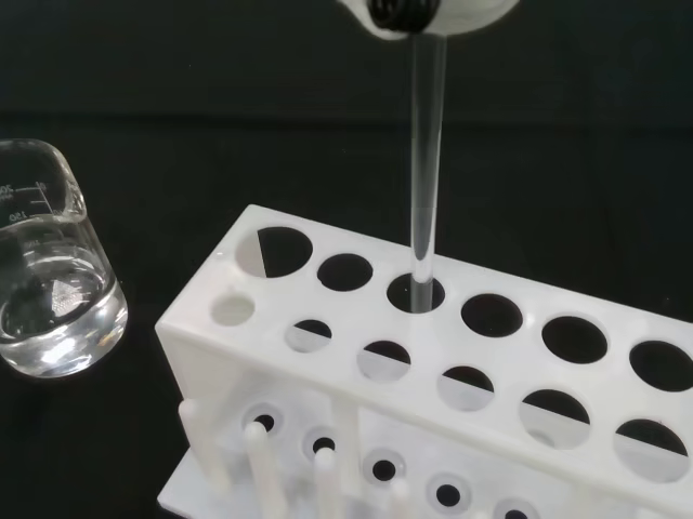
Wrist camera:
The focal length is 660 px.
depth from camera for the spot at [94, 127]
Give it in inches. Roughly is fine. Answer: around 18in
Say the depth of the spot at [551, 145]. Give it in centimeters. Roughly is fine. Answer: around 44cm
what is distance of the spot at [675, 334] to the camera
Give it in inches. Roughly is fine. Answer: around 9in
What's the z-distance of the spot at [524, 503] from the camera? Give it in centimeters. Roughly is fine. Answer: around 27cm
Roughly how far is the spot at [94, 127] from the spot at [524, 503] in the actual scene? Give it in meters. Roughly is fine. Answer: around 0.37m
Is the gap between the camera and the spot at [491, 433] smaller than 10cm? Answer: no
